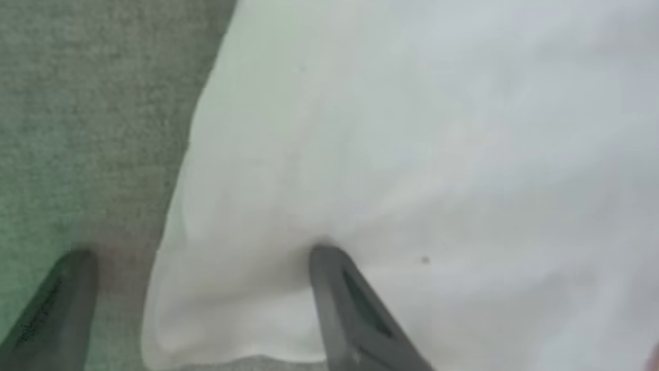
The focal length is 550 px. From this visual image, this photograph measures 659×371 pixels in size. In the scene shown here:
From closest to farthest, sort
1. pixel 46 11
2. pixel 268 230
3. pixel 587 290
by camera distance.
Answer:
pixel 46 11 < pixel 268 230 < pixel 587 290

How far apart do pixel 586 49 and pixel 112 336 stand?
9.9cm

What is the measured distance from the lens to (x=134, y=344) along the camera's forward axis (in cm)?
9.6

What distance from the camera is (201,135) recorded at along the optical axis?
0.284 feet

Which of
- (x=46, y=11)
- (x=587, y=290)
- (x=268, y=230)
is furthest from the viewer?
(x=587, y=290)

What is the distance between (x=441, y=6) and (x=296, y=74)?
26 millimetres

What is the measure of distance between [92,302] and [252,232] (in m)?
0.029

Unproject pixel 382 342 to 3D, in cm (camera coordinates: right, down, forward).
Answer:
(0.7, 2.2, 8.0)

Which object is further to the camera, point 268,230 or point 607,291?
point 607,291

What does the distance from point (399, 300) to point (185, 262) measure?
4.3 cm

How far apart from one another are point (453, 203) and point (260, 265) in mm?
38

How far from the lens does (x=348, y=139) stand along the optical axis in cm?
9.5

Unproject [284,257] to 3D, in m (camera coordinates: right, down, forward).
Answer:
(-0.008, 0.013, 0.098)

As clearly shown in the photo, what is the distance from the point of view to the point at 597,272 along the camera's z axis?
0.130 m

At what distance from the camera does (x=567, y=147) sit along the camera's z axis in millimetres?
114

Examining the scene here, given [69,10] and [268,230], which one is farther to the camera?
[268,230]

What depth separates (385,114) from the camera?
0.096m

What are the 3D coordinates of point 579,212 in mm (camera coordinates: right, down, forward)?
(49, 5, 121)

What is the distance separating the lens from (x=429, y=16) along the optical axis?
93 mm

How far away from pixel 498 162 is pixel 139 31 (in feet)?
0.224

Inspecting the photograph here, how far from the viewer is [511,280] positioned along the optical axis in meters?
0.121

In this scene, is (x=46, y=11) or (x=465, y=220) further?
(x=465, y=220)

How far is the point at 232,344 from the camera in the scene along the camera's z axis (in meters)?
0.101
